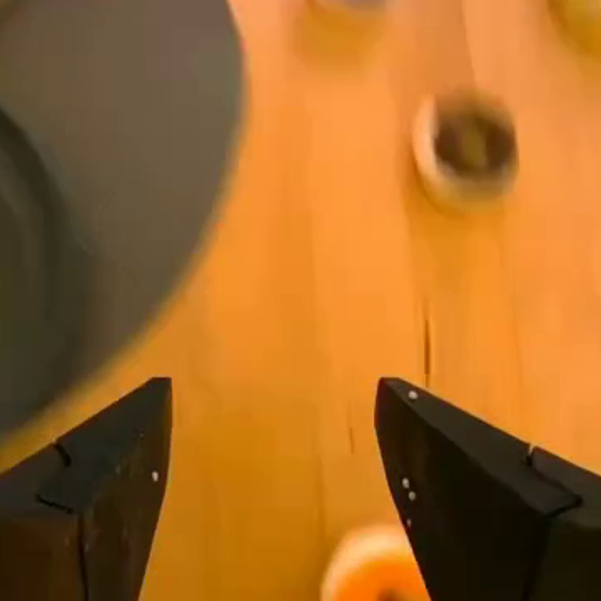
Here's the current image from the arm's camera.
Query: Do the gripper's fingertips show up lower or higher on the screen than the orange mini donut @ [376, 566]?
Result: higher
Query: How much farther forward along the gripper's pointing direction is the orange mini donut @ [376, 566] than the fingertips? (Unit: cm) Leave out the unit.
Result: 6.0
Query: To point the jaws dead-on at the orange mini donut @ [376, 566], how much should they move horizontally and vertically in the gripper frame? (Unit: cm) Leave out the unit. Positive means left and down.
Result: [-4.4, 10.5]
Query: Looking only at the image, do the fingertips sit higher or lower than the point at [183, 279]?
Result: lower
